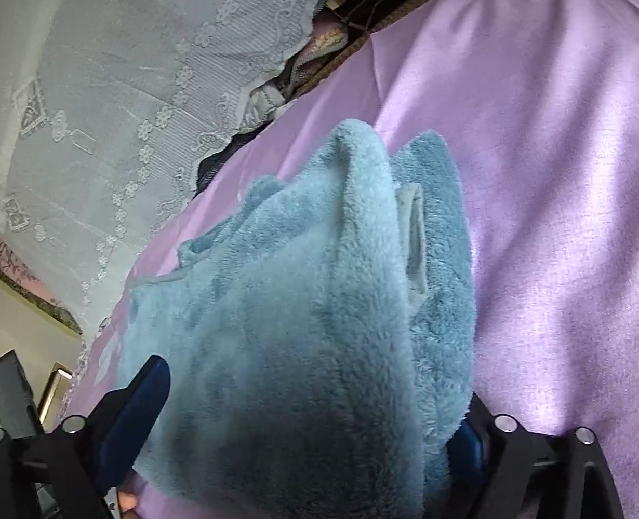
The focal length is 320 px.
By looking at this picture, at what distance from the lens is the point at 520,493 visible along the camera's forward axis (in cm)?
4.4

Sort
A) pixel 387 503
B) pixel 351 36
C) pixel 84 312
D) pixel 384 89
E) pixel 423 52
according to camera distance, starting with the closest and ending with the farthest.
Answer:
pixel 387 503
pixel 423 52
pixel 384 89
pixel 351 36
pixel 84 312

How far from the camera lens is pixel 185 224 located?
1.772 ft

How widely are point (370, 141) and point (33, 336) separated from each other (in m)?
2.059

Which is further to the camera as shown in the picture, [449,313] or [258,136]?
[258,136]

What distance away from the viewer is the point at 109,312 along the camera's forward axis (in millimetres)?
944

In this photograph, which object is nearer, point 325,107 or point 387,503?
point 387,503

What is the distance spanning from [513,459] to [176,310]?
233 mm

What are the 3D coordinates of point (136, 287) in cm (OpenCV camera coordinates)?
(-19.7, 2.9, 30.4)

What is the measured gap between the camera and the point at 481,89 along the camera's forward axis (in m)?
0.165

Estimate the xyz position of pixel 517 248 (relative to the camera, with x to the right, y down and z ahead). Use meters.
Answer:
(0.076, -0.005, 0.105)

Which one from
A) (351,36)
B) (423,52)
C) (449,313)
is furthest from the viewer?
(351,36)

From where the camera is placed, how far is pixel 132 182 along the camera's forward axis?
0.695m

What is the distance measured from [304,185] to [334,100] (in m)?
0.214

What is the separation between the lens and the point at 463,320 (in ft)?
0.300

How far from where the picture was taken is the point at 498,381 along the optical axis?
0.274ft

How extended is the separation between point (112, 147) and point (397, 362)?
31.84 inches

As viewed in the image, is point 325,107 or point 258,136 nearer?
point 325,107

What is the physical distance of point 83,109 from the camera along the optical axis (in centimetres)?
54.3

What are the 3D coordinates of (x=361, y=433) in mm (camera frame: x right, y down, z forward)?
(12, 47, 77)

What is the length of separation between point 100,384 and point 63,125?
25.22 inches

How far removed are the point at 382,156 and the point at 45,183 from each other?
100.6cm

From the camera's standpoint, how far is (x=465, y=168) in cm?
15.0
